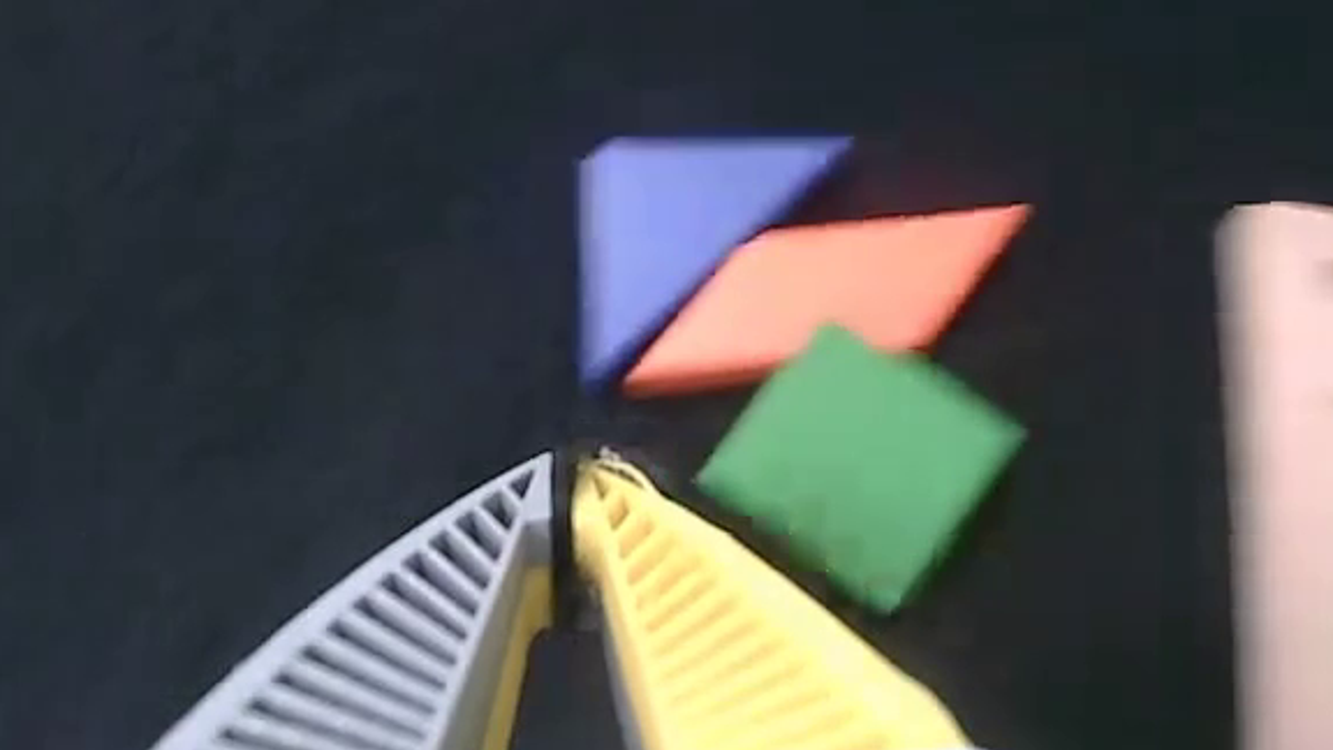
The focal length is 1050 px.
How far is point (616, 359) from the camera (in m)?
0.175
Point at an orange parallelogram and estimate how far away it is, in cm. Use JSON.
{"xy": [827, 297], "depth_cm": 17.5}
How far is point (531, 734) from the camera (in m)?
0.158
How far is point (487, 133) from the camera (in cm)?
20.0
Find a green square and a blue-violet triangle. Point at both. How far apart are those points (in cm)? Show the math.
Green square: at (864, 464), depth ≈ 16.0 cm
Blue-violet triangle: at (679, 234), depth ≈ 18.0 cm
Difference in the image plane ≈ 4.5 cm
Depth difference = 18.0 - 16.0 = 2.0 cm
Total distance = sqrt(difference in the image plane^2 + depth difference^2) = sqrt(4.5^2 + 2.0^2) = 4.9 cm
